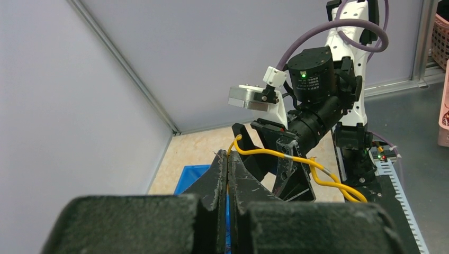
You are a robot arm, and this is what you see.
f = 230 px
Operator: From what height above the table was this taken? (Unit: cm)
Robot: 61.9 cm
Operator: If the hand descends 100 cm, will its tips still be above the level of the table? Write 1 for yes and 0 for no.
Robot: 0
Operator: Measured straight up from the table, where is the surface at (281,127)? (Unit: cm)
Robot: 41.8 cm
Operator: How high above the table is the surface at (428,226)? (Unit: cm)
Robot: 0.0 cm
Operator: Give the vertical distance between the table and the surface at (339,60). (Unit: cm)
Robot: 38.9 cm
